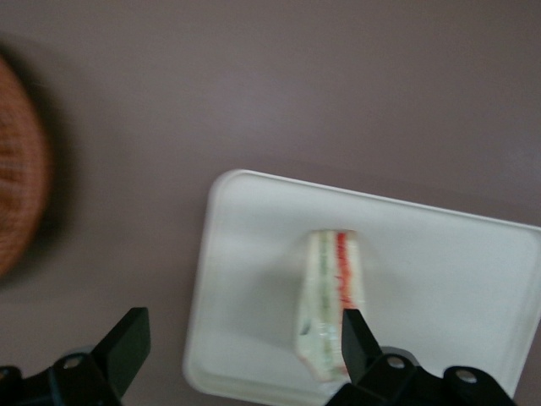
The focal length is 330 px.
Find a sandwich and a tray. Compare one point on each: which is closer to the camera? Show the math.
Sandwich: at (329, 296), depth ≈ 30.1 cm
Tray: at (423, 245), depth ≈ 35.7 cm
Depths: 30.1 < 35.7
Closer: sandwich
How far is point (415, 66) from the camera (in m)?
0.33
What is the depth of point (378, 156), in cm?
34.4
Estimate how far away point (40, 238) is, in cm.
36.8
